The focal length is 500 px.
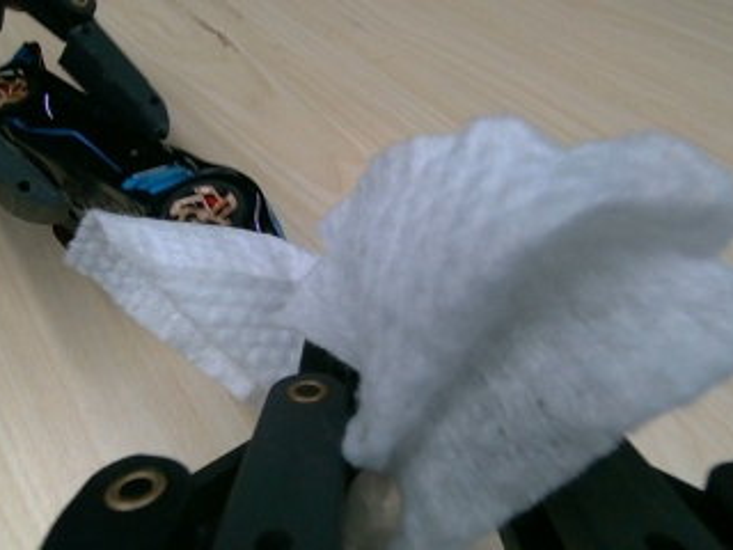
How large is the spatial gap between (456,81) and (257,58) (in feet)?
0.391

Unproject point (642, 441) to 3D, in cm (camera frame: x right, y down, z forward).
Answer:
(8.6, 5.2, 15.8)

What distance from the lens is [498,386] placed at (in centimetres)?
6.4

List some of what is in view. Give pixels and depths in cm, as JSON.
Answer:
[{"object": "white wet wipe", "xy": [507, 310], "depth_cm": 6.2}]

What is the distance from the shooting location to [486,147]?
69 millimetres

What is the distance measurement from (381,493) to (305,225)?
153mm

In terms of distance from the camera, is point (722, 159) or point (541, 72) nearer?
point (722, 159)

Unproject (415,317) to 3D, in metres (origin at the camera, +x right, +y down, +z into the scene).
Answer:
(0.007, 0.006, 0.069)

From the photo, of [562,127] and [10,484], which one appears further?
[562,127]

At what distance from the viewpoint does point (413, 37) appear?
1.047ft

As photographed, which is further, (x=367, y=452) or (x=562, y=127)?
(x=562, y=127)

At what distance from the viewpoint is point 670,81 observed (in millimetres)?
295

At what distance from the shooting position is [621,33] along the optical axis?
333 mm

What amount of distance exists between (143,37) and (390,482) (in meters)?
0.331

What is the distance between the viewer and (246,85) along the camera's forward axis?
27.7cm

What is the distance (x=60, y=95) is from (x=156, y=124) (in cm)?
3.6

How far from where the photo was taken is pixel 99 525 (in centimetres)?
5.2

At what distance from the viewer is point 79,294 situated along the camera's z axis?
0.602 feet
